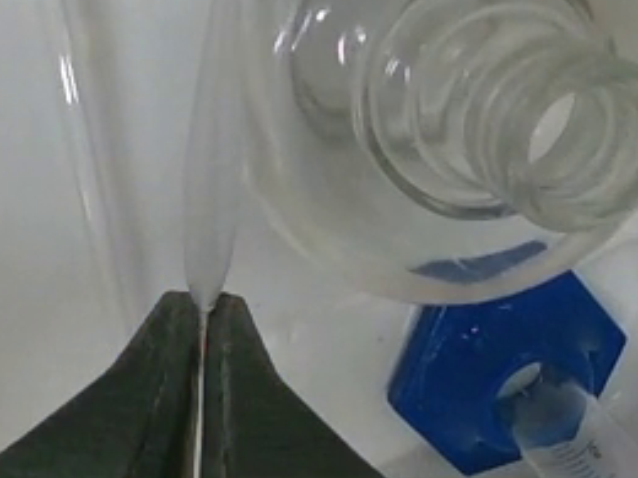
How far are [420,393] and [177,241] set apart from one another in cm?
6.6

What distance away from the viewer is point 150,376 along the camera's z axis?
10.4 centimetres

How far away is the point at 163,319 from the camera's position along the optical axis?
0.13 m

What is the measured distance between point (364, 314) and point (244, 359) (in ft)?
0.36

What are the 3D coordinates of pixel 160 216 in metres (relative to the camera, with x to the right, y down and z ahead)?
(-0.034, -0.005, 0.204)

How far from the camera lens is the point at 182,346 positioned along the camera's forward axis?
0.12m

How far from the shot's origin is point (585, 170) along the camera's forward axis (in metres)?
0.11

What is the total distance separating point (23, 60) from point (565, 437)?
0.479ft

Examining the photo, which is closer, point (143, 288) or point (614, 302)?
point (143, 288)

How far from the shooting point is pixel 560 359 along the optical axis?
0.734ft

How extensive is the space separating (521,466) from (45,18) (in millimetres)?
151

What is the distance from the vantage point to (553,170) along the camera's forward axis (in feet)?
0.37

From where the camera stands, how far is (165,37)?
0.626 feet

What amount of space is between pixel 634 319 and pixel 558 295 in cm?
2.5

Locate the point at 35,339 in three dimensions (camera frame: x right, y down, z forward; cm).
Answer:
(-6.3, 2.2, 21.0)

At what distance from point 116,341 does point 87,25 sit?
0.233ft

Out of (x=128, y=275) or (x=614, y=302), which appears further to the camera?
(x=614, y=302)

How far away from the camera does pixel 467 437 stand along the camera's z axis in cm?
22.7

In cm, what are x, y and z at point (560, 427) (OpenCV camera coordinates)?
(5.5, 4.3, 22.5)

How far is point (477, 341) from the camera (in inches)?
8.60
